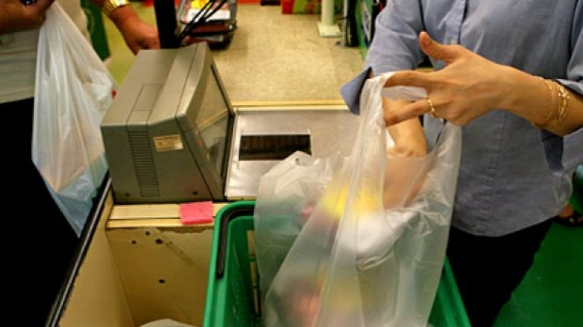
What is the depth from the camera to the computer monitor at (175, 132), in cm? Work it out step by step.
Edge pixels: (167, 49), (167, 202)
True size parallel to the image plane ~ 31.3 cm
Size in the image = 202 - 49 = 153 px
Focal length ~ 490 px
Distance = focal length * true size / size in the image = 490 * 31.3 / 153 = 100.2 cm
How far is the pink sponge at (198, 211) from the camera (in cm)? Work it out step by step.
Edge pixels: (179, 214), (213, 212)
True size parallel to the image plane ~ 7.0 cm
Size in the image = sqrt((213 - 179)**2 + (214 - 212)**2) = 34 px
Distance = focal length * true size / size in the image = 490 * 7.0 / 34 = 100.9 cm
